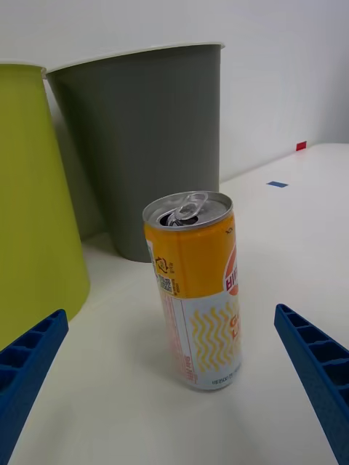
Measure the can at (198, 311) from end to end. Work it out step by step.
Actual size ≈ 13.5 cm
Edges: (186, 193), (206, 388)
Apparent size = √((206 − 186)² + (388 − 193)²) = 196 px
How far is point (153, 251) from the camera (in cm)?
16.2
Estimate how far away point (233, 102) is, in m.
0.559
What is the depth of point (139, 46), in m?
0.424
